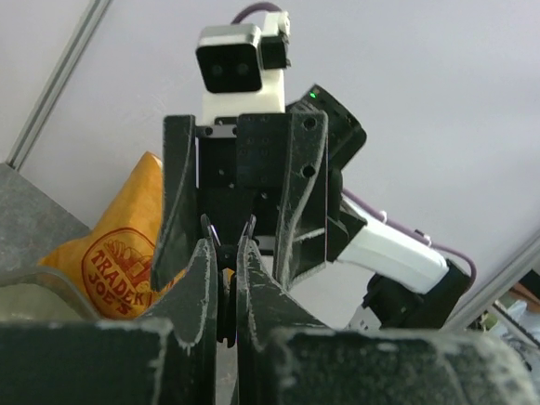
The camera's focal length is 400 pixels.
* **the spot at column 112, row 134 distance from lens:** 0.892 metres
* **the spot at column 213, row 1 z distance from camera:** 0.805 metres
* **the spot at column 155, row 111 camera distance:** 0.871 metres
* **farther from lens, the spot at column 112, row 133 or the spot at column 394, row 385:** the spot at column 112, row 133
* **the spot at column 71, row 278 z-depth:** 0.637 metres
* **measured depth of the spot at column 482, row 254:** 0.886 metres
